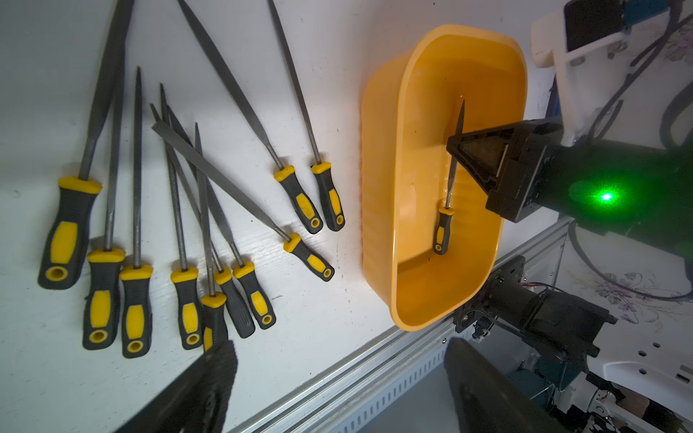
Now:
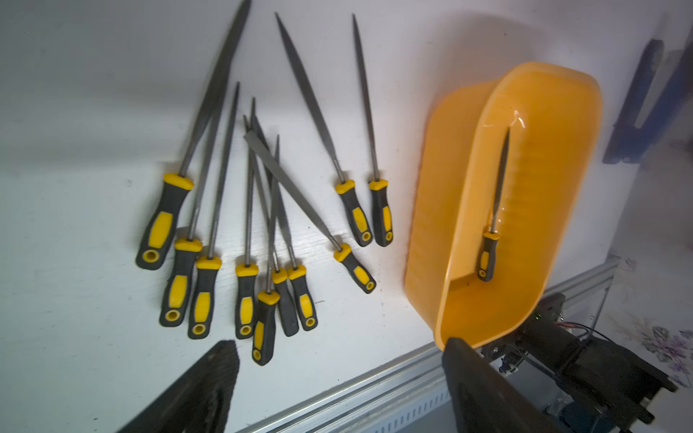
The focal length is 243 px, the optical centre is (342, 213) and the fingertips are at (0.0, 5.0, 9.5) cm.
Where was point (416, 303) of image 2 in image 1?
[375, 285]
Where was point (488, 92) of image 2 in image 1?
[406, 58]
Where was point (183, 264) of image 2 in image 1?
[103, 278]
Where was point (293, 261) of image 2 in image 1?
[238, 258]
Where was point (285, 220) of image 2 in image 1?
[222, 216]
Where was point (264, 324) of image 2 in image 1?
[212, 329]
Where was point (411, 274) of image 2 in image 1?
[367, 257]
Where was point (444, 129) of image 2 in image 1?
[377, 103]
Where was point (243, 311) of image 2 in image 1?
[186, 319]
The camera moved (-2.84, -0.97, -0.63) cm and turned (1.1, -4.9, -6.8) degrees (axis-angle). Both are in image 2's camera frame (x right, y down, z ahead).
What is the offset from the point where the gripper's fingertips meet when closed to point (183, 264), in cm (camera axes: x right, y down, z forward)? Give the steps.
Same point in image 1: (103, 278)
Lens distortion: small
Without the rotation = (103, 278) rotated by (-1.1, 4.9, 6.8) degrees = (134, 252)
Parallax in x = 134 - 183 = -49 px
Pixels from centre = 134 - 342 = -208 px
Depth = (focal length * move right - pixels from centre * move ahead) / parallax = (243 * (-2.84) - (-208) * (-0.63)) / (-49) = (-690.12 - 131.04) / (-49) = -821.16 / (-49) = 16.8 cm
Right of the camera ~ -11.0 cm
Down from the camera ~ 3.3 cm
Offset = (right, down, depth) - fingertips = (-11.0, 3.3, 16.8) - (0.0, 5.0, 9.5) = (-11.0, -1.7, 7.3) cm
If I closed now, would that point be between the fingertips? no
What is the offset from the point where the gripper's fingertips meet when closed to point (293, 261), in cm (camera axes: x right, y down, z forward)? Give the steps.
Same point in image 1: (238, 258)
Lens distortion: small
Without the rotation = (238, 258) rotated by (-1.1, 4.9, 6.8) degrees = (257, 250)
Parallax in x = 257 - 293 = -36 px
Pixels from centre = 257 - 342 = -85 px
Depth = (focal length * move right - pixels from centre * move ahead) / parallax = (243 * (-2.84) - (-85) * (-0.63)) / (-36) = (-690.12 - 53.55) / (-36) = -743.67 / (-36) = 20.7 cm
Right of the camera ~ -4.2 cm
Down from the camera ~ 3.8 cm
Offset = (right, down, depth) - fingertips = (-4.2, 3.8, 20.7) - (0.0, 5.0, 9.5) = (-4.2, -1.2, 11.2) cm
If I closed now, would that point be between the fingertips? no
